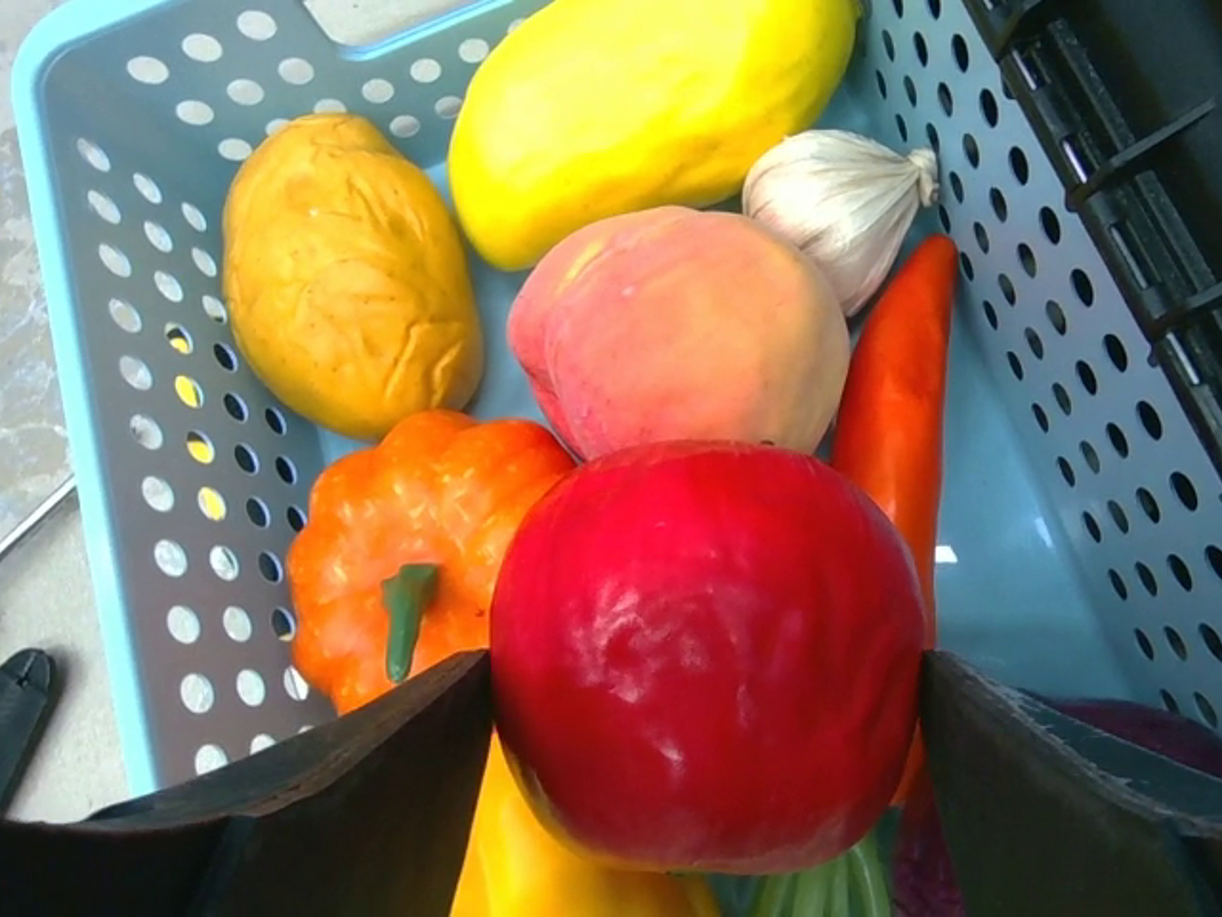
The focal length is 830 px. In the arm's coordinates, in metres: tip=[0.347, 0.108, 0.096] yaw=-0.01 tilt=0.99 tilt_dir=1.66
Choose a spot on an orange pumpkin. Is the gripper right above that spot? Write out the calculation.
Orange pumpkin: at (400, 554)
Going straight down, the gripper lands at: (706, 673)
Error right in the image ~ -0.073 m
Error up in the image ~ 0.026 m
Image right, in the arm's axes = (cos(yaw), sin(yaw)) = (cos(-0.01), sin(-0.01)) = (1.000, -0.010)
Image up, in the arm's axes = (-sin(yaw), cos(yaw)) = (0.010, 1.000)
Move = error right * image right + error up * image up = -0.073 * (1.000, -0.010) + 0.026 * (0.010, 1.000) = (-0.073, 0.027) m
Target = tip + move = (0.347, 0.108) + (-0.073, 0.027) = (0.274, 0.135) m
Length of the move = sqrt((-0.073)**2 + 0.027**2) = 0.078 m
Lined up (within 0.02 m)? 0.078 >= 0.02, so no
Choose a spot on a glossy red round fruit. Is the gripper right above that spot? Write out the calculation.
Glossy red round fruit: at (705, 640)
Going straight down, the gripper lands at: (706, 673)
Error right in the image ~ 0.005 m
Error up in the image ~ 0.004 m
Image right, in the arm's axes = (cos(yaw), sin(yaw)) = (cos(-0.01), sin(-0.01)) = (1.000, -0.010)
Image up, in the arm's axes = (-sin(yaw), cos(yaw)) = (0.010, 1.000)
Move = error right * image right + error up * image up = 0.005 * (1.000, -0.010) + 0.004 * (0.010, 1.000) = (0.005, 0.004) m
Target = tip + move = (0.347, 0.108) + (0.005, 0.004) = (0.352, 0.112) m
Length of the move = sqrt(0.005**2 + 0.004**2) = 0.006 m
Lined up (within 0.02 m)? 0.006 < 0.02, so yes
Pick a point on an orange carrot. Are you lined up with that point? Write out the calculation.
Orange carrot: at (898, 402)
Going straight down, the gripper lands at: (706, 673)
Error right in the image ~ 0.039 m
Error up in the image ~ 0.063 m
Image right, in the arm's axes = (cos(yaw), sin(yaw)) = (cos(-0.01), sin(-0.01)) = (1.000, -0.010)
Image up, in the arm's axes = (-sin(yaw), cos(yaw)) = (0.010, 1.000)
Move = error right * image right + error up * image up = 0.039 * (1.000, -0.010) + 0.063 * (0.010, 1.000) = (0.040, 0.063) m
Target = tip + move = (0.347, 0.108) + (0.040, 0.063) = (0.387, 0.171) m
Length of the move = sqrt(0.040**2 + 0.063**2) = 0.075 m
Lined up (within 0.02 m)? 0.075 >= 0.02, so no
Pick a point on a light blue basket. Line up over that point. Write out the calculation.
Light blue basket: at (125, 365)
Going straight down, the gripper lands at: (706, 673)
Error right in the image ~ -0.133 m
Error up in the image ~ 0.067 m
Image right, in the arm's axes = (cos(yaw), sin(yaw)) = (cos(-0.01), sin(-0.01)) = (1.000, -0.010)
Image up, in the arm's axes = (-sin(yaw), cos(yaw)) = (0.010, 1.000)
Move = error right * image right + error up * image up = -0.133 * (1.000, -0.010) + 0.067 * (0.010, 1.000) = (-0.132, 0.068) m
Target = tip + move = (0.347, 0.108) + (-0.132, 0.068) = (0.215, 0.176) m
Length of the move = sqrt((-0.132)**2 + 0.068**2) = 0.148 m
Lined up before the move (within 0.02 m)? 0.148 >= 0.02, so no
